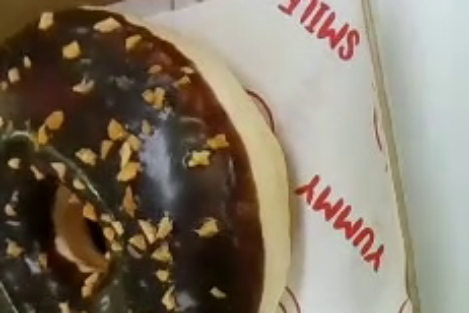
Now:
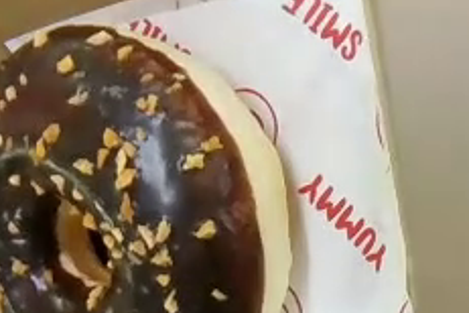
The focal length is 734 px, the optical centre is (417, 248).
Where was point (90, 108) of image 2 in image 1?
moved
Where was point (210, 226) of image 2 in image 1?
moved
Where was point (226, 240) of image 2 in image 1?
moved
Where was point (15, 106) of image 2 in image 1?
moved
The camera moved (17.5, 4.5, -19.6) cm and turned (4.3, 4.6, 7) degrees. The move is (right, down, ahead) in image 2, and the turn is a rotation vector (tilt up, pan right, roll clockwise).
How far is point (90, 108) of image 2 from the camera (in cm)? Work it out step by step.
In image 1: it moved, so can't triangulate
Estimated depth ≈ 14.7 cm
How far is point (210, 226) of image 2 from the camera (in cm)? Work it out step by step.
In image 1: it moved, so can't triangulate
Estimated depth ≈ 14.9 cm
